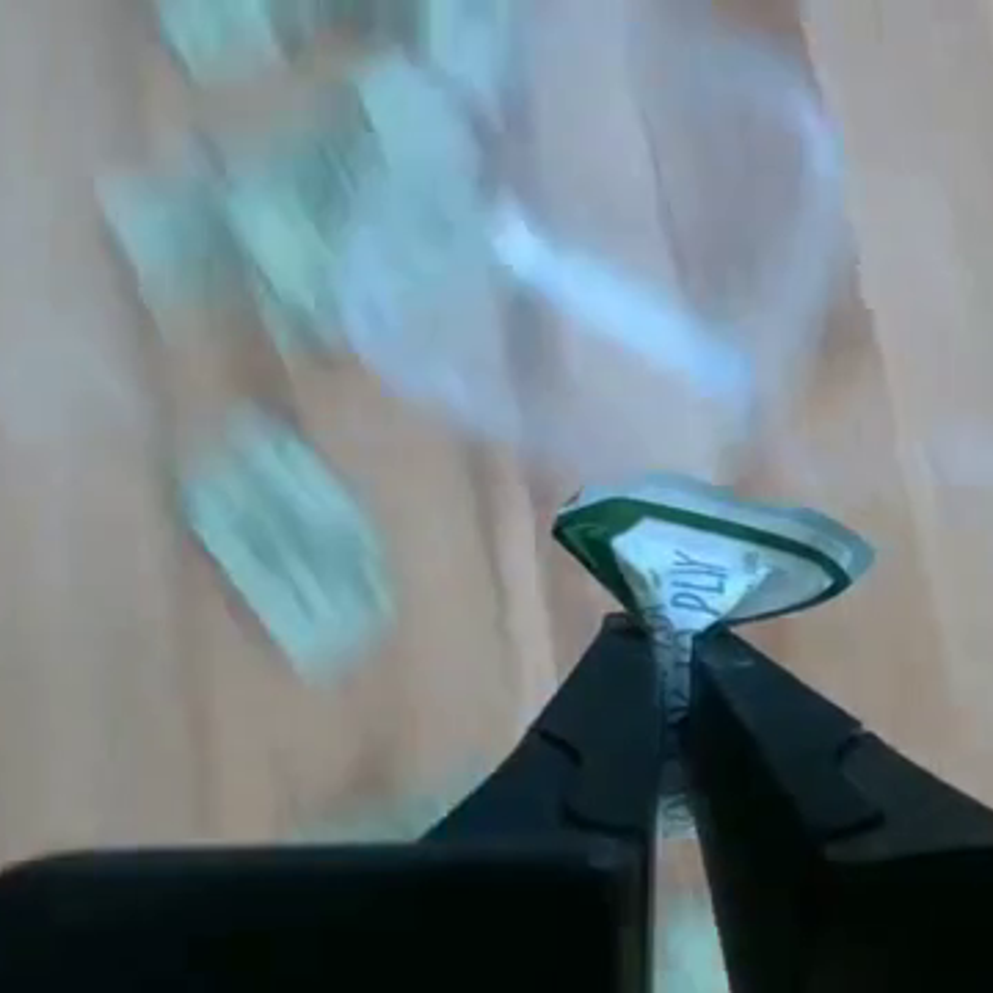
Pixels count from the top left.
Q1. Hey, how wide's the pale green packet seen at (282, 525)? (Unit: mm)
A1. Approximately 37 millimetres

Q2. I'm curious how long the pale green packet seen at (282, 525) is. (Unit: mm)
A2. Approximately 64 millimetres

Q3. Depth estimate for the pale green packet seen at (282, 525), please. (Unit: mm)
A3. Approximately 222 millimetres

